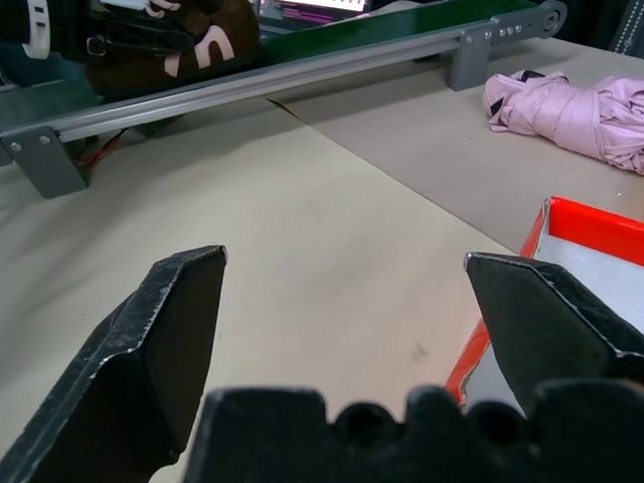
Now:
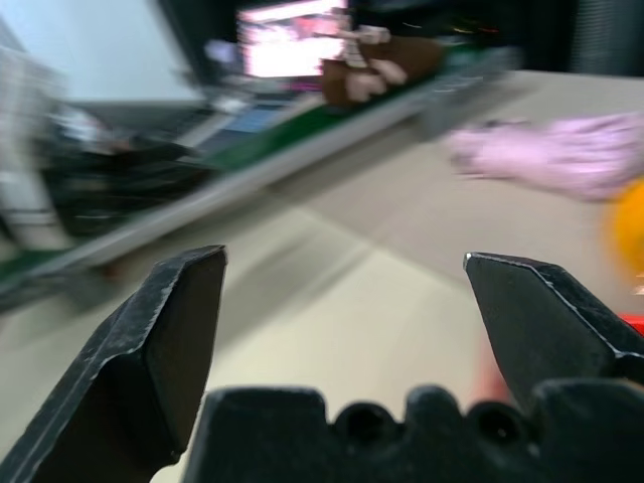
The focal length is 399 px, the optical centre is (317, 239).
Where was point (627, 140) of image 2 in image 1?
out of view
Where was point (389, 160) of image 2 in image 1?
[412, 100]
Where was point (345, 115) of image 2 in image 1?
[379, 35]
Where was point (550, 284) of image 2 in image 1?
on the gripper
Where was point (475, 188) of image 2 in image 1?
[501, 140]
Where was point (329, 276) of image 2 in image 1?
[337, 199]
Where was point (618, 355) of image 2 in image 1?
on the gripper
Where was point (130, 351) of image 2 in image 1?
on the gripper
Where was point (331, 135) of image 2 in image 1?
[363, 50]
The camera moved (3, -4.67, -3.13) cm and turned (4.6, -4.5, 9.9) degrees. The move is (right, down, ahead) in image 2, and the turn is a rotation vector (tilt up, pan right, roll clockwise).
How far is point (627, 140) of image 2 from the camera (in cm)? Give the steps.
In image 1: out of view, so can't triangulate
Estimated depth: about 32.5 cm
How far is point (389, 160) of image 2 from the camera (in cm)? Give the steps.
In image 1: (412, 100)
Lens distortion: small
With the camera's turn undone = (412, 100) rotated by (-4.6, 4.5, -9.9) degrees = (420, 116)
Shift in y = 116 - 160 = -44 px
Pixels from centre = 116 - 239 = -123 px
Depth = (focal length * move down - pixels from centre * move ahead) / shift = (399 * (-4.67) - (-123) * (-3.13)) / (-44) = (-1863.33 - 384.99) / (-44) = -2248.32 / (-44) = 51.1 cm
